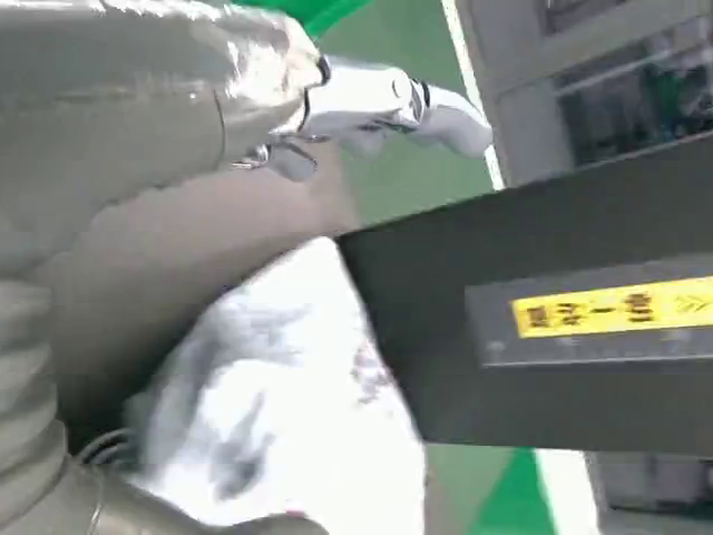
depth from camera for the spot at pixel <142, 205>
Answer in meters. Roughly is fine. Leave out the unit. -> 0.22
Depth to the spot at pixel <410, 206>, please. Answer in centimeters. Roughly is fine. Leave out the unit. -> 43
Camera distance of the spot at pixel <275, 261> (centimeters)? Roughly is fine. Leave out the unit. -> 28
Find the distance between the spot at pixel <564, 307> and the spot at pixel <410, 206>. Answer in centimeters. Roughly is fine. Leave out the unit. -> 22
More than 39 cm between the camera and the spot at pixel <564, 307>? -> No.
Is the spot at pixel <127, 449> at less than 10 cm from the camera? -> No.
